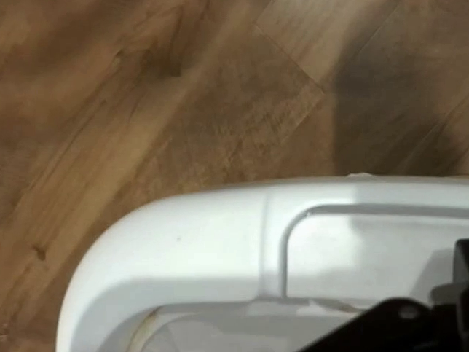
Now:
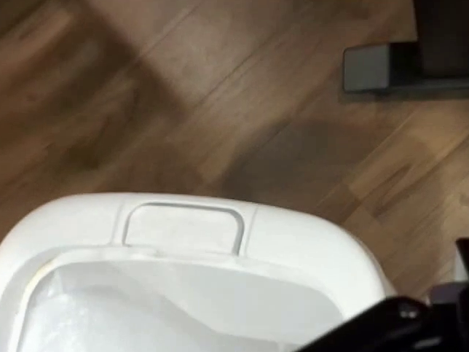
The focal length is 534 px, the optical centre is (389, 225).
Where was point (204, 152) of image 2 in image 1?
[305, 41]
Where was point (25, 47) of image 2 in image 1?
out of view
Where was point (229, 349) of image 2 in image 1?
out of view
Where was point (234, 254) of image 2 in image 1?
out of view
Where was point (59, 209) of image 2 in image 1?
[152, 228]
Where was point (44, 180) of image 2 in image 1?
[123, 95]
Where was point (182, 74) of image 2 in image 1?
out of view
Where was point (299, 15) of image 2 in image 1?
out of view
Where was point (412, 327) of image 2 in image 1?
on the gripper
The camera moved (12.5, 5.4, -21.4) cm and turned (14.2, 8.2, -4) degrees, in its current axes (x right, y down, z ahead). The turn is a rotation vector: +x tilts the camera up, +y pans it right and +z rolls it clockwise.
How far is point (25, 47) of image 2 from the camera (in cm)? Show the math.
Match in image 1: out of view, so can't triangulate
Estimated depth ≈ 107.6 cm
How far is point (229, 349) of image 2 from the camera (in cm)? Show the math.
Match in image 1: out of view, so can't triangulate
Estimated depth ≈ 37.3 cm
